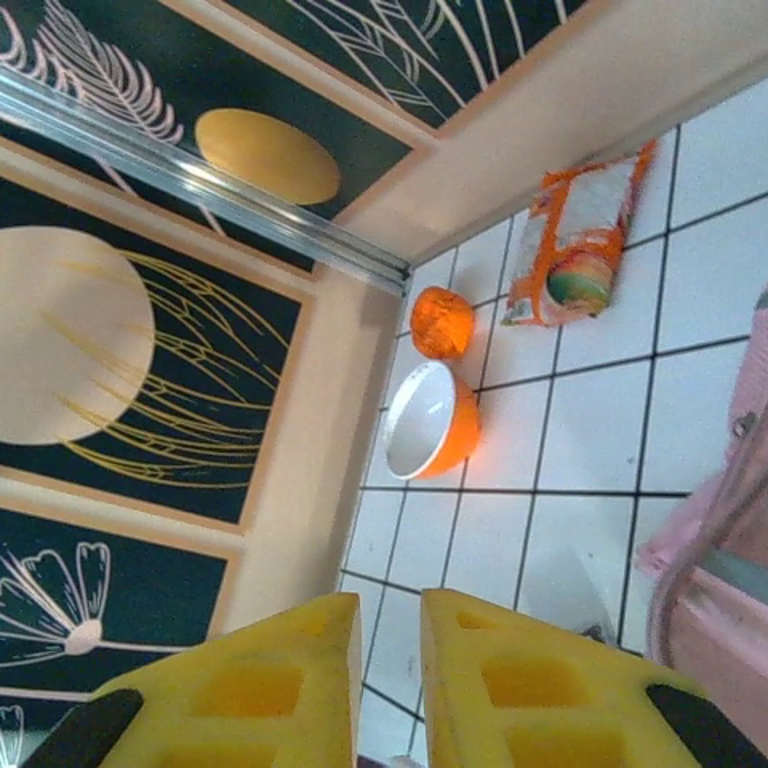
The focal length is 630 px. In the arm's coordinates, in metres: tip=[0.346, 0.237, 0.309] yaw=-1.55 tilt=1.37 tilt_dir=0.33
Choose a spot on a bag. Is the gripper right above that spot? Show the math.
Bag: pixel (756, 544)
Where the gripper would land: right of the image
Error right in the image ~ -0.039 m
Error up in the image ~ 0.092 m
Image right, in the arm's axes = (cos(yaw), sin(yaw)) = (cos(-1.55), sin(-1.55)) = (0.021, -1.000)
Image up, in the arm's axes = (-sin(yaw), cos(yaw)) = (1.000, 0.021)
Move = error right * image right + error up * image up = -0.039 * (0.021, -1.000) + 0.092 * (1.000, 0.021) = (0.091, 0.041) m
Target = tip + move = (0.346, 0.237) + (0.091, 0.041) = (0.437, 0.278) m
Distance to move = sqrt(0.091**2 + 0.041**2) = 0.100 m
Lined up (within 0.02 m)? 0.100 >= 0.02, so no
